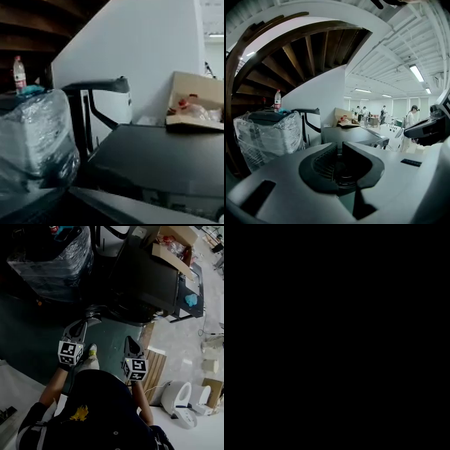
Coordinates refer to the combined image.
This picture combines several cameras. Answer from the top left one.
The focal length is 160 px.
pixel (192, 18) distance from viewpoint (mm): 1470
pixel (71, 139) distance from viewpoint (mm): 1004
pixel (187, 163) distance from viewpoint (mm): 566
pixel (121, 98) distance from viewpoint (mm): 1412
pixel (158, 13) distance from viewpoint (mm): 1520
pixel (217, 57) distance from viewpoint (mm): 5449
